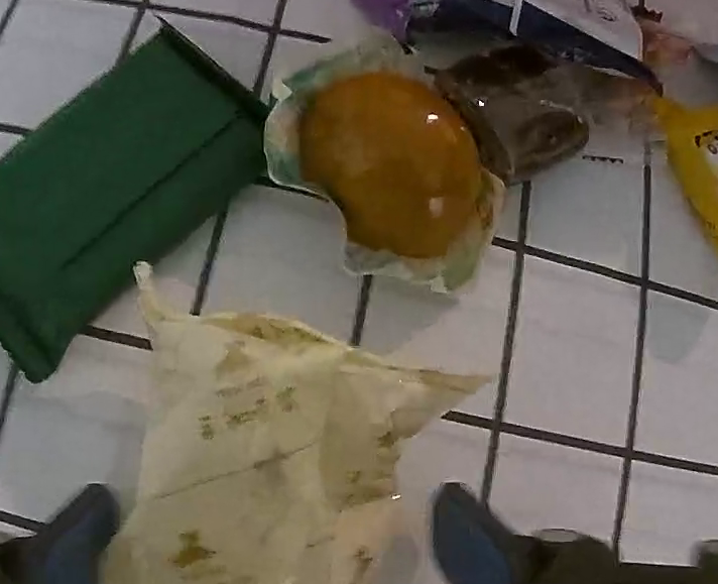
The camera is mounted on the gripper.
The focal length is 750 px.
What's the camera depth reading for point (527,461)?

Estimated at 180 millimeters.

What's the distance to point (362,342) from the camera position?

Close to 181 millimeters.

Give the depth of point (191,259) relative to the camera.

Around 179 millimeters.

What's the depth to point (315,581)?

The depth is 125 millimeters.

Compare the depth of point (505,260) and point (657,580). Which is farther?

Point (505,260) is deeper.

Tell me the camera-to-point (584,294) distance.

The depth is 197 millimeters.

